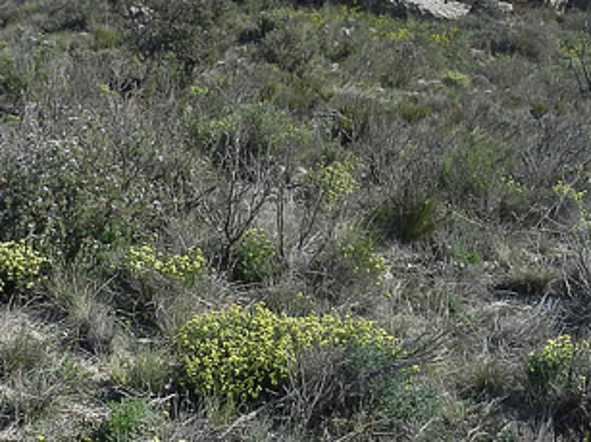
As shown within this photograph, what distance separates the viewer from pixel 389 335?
4.07 meters

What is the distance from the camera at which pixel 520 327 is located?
14.6ft

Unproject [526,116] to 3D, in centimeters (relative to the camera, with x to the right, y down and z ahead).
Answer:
(337, -153, 1011)

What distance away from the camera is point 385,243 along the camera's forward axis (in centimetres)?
589

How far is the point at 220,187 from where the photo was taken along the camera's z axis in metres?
5.87

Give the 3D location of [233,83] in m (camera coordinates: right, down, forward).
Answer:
(-0.82, -1.87, 9.55)

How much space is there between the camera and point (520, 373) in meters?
3.95

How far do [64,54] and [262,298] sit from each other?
22.9 feet

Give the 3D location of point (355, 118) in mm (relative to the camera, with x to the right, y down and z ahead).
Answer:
(757, -1286, 8737)

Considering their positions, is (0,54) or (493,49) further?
(493,49)

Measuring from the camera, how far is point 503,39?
1562 cm

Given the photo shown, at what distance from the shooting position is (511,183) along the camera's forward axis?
678cm

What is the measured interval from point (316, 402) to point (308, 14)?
1406cm

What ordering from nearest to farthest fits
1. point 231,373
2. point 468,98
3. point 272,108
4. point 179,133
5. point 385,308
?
point 231,373 → point 385,308 → point 179,133 → point 272,108 → point 468,98

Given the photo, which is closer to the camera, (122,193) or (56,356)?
(56,356)

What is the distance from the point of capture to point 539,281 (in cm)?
520

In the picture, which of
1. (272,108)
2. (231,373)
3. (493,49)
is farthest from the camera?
(493,49)

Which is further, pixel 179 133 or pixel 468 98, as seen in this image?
pixel 468 98

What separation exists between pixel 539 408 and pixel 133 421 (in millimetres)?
2118

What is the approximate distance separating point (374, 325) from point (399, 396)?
541mm

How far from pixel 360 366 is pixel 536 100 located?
890 centimetres

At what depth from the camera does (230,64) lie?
11.3 meters

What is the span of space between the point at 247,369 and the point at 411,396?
848 millimetres
